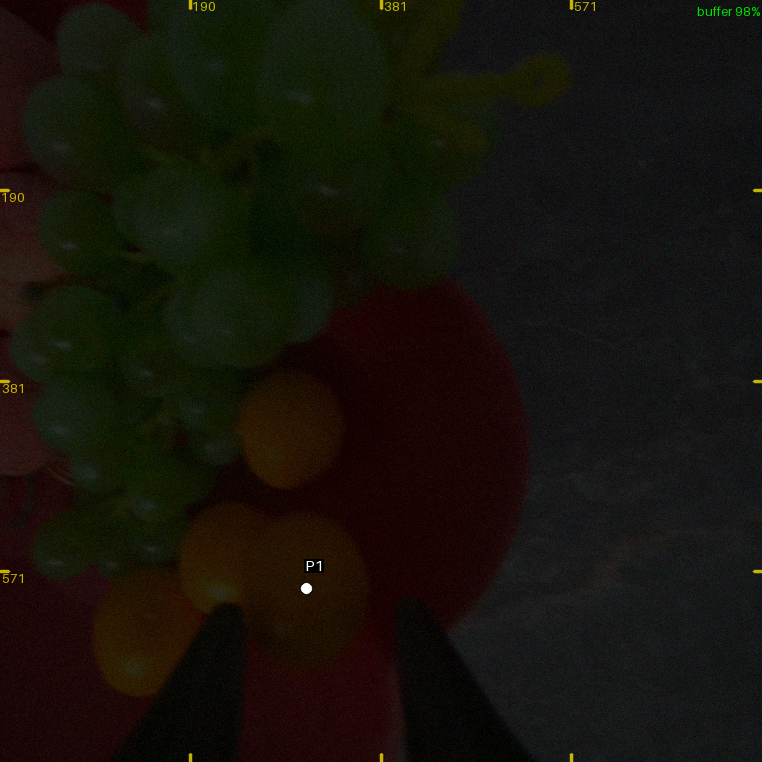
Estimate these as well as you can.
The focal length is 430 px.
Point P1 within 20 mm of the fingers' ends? Yes
